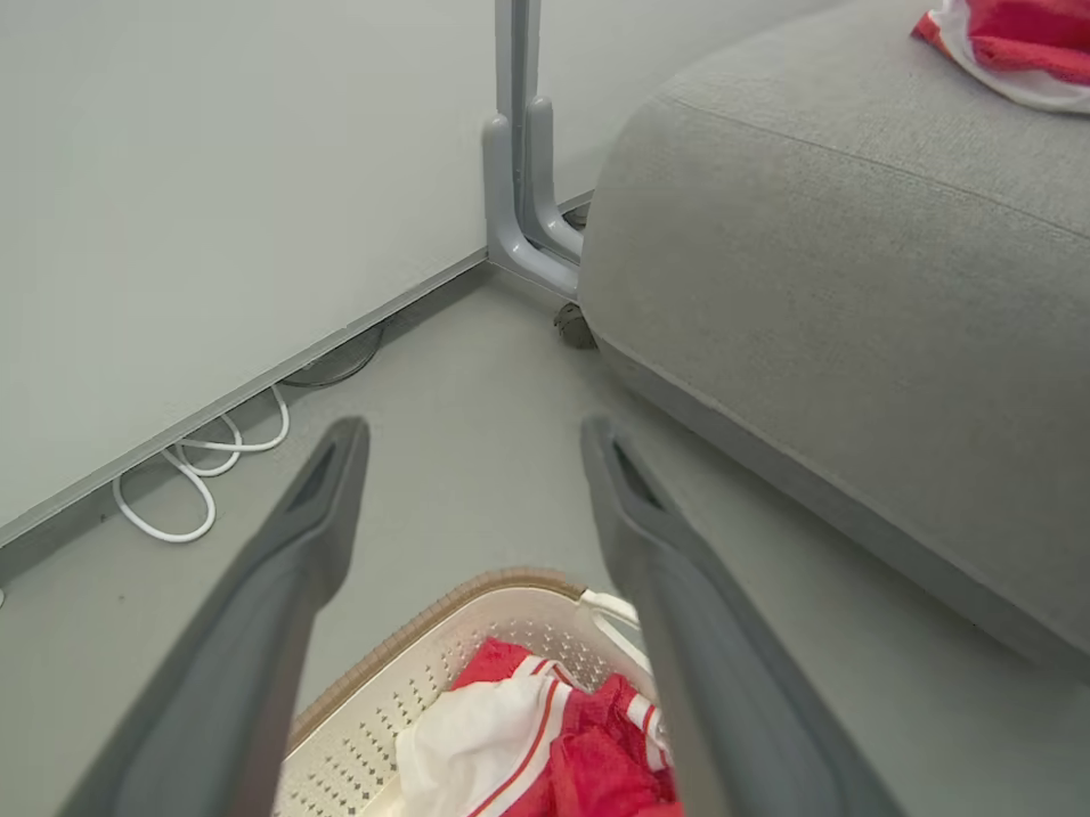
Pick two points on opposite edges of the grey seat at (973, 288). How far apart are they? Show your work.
Physical size ≈ 31.2 cm
Endpoints: (870, 550), (1043, 114)
Size in the image = √((1043 - 870)² + (550 - 114)²) = 469 px
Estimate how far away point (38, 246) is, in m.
0.39
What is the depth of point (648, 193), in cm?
43.5
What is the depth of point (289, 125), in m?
0.47
